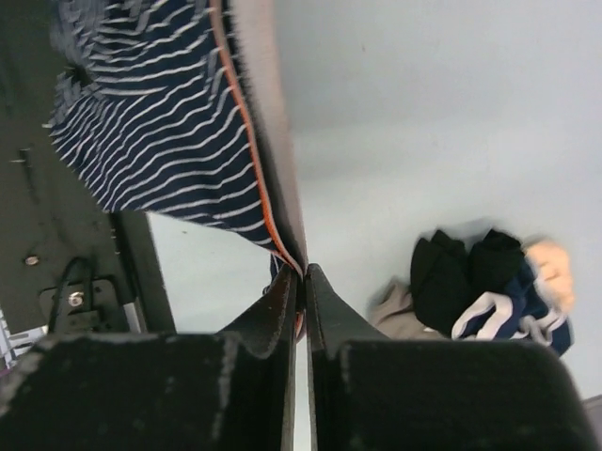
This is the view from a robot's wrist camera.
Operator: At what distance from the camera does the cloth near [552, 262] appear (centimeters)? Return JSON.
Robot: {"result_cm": 43.8}
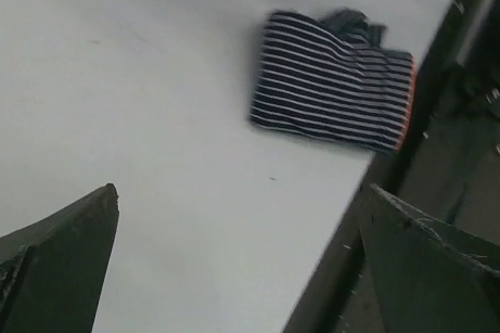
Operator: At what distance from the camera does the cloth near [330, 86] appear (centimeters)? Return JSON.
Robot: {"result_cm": 35.4}
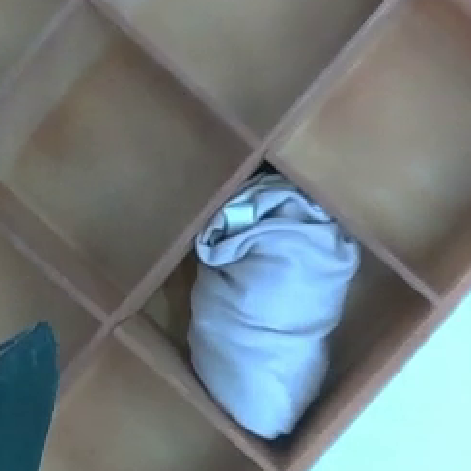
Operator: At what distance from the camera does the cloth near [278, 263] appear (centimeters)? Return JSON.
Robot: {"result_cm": 27.2}
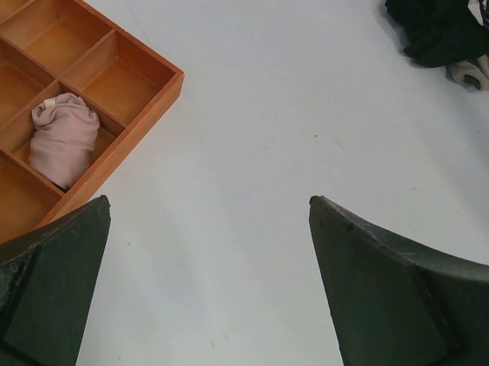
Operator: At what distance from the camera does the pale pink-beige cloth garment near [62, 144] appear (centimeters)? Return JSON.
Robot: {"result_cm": 31.4}
